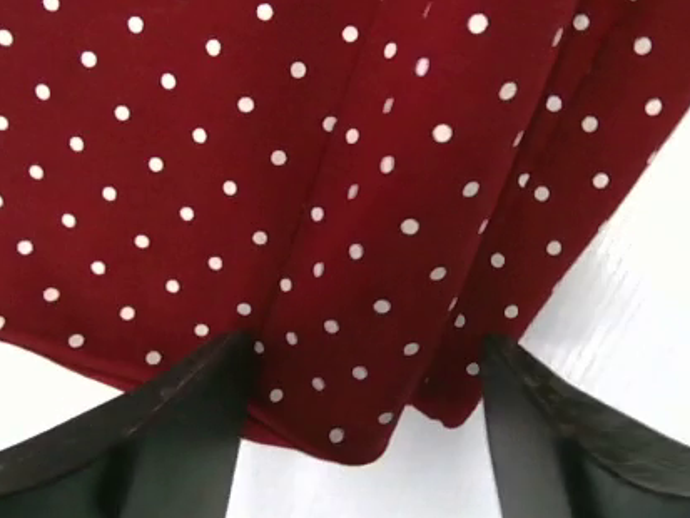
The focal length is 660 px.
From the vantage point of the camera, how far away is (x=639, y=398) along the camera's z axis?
159mm

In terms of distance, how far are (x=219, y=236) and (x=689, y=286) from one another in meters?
0.110

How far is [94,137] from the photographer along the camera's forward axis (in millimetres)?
150

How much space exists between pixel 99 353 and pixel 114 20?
7.8 centimetres

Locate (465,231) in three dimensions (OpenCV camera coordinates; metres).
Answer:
(0.025, -0.006, 0.134)

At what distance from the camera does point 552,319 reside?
158mm

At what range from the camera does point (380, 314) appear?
0.141 meters

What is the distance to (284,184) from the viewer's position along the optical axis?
0.148 meters

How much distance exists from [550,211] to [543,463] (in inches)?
2.67

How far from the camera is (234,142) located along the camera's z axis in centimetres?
14.6

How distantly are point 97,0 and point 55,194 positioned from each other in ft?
0.145

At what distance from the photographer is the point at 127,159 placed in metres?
0.151

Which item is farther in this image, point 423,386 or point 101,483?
point 423,386

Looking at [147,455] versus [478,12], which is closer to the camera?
[147,455]

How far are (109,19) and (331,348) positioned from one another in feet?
0.278

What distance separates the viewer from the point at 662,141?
13.4 centimetres

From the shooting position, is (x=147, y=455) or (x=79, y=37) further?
(x=79, y=37)

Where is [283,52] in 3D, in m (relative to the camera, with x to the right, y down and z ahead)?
(-0.013, -0.043, 0.139)

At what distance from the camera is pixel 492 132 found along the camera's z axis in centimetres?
12.6

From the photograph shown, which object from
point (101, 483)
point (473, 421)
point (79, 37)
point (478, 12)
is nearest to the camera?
point (101, 483)

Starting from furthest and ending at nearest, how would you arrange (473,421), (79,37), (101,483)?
(473,421)
(79,37)
(101,483)

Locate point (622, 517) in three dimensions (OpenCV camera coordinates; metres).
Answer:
(0.025, 0.024, 0.058)

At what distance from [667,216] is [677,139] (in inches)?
0.68
